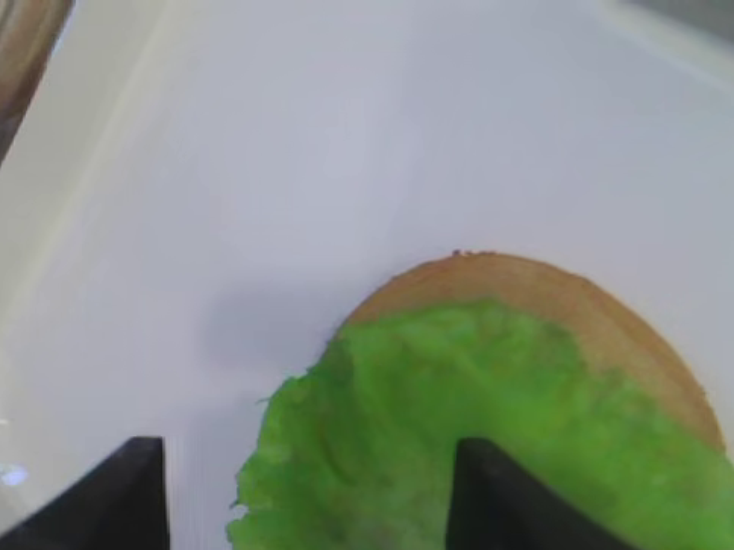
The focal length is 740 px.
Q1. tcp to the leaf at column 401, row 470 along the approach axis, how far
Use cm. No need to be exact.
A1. Still 4 centimeters.

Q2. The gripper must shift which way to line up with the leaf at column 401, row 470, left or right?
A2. I'd say right.

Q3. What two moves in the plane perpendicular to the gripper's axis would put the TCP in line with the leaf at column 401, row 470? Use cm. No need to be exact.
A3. Move the gripper 2 centimeters right and 2 centimeters down.

